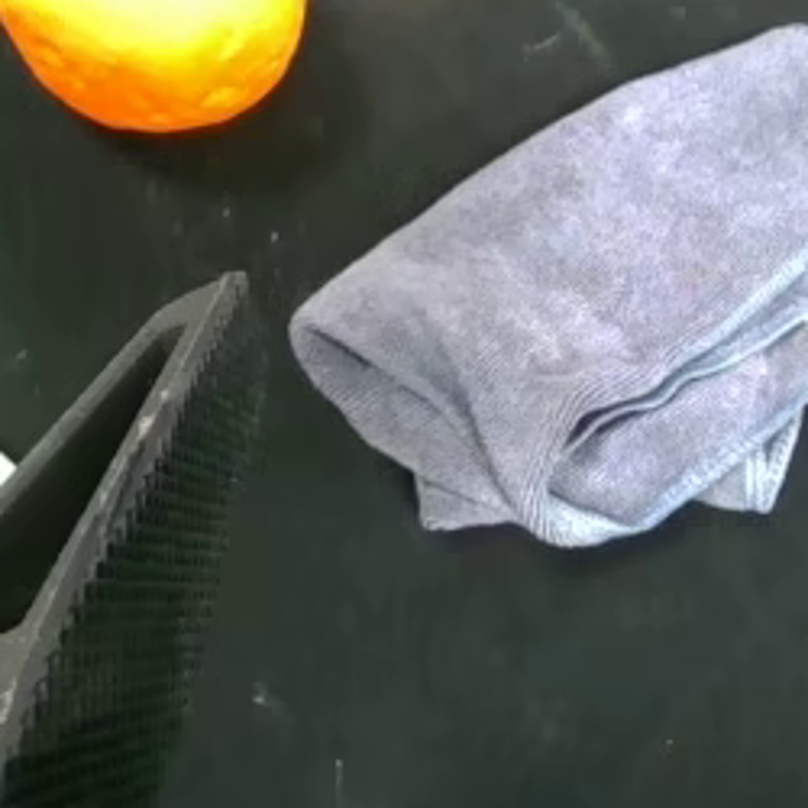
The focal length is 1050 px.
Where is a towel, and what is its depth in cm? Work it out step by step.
Location: (615, 305)
Edges: (526, 143), (769, 506)
Apparent span = √((769 - 526)² + (506 - 143)²) = 437 px
Physical span ≈ 11.9 cm
Depth = focal length · physical span / apparent span = 1050 · 11.9 / 437 = 28.6 cm
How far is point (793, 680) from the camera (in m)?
0.29
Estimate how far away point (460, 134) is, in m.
0.30
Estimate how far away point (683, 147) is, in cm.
30.6
